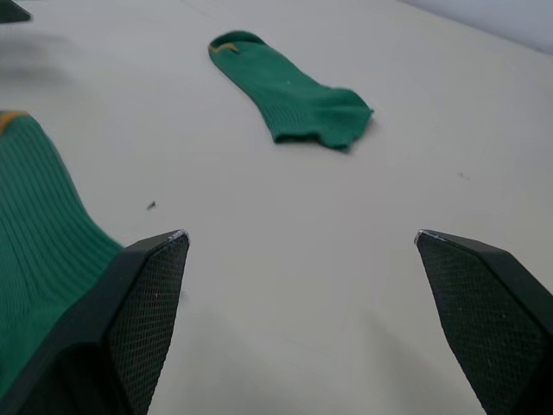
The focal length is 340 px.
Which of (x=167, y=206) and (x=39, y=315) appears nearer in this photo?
(x=39, y=315)

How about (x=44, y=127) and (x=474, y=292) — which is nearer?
(x=474, y=292)

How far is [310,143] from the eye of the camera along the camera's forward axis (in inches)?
10.41

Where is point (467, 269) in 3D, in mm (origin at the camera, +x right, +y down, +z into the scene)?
(44, 15, 76)

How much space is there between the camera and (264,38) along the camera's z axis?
0.41 m

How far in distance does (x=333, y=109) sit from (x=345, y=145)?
0.147 ft

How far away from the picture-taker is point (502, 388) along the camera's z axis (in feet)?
0.21

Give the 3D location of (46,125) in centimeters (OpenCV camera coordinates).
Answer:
(-16.0, -5.6, 23.1)

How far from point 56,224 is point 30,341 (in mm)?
61

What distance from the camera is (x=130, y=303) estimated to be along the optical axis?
62 mm

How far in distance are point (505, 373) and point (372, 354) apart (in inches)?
2.69

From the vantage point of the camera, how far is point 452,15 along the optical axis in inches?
23.74

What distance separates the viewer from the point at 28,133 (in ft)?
0.70

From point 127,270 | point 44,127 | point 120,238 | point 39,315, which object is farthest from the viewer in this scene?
point 44,127

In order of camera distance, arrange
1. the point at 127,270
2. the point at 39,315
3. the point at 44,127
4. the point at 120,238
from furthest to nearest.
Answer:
the point at 44,127
the point at 120,238
the point at 39,315
the point at 127,270

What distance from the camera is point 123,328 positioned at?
0.06m

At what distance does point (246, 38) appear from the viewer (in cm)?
38.0

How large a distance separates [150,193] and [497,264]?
18.2cm

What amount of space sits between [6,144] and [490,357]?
0.26 meters

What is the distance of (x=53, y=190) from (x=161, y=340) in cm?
14.8

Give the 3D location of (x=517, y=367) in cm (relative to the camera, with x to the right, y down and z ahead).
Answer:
(4.5, 3.0, 6.1)

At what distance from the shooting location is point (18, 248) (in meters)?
0.16
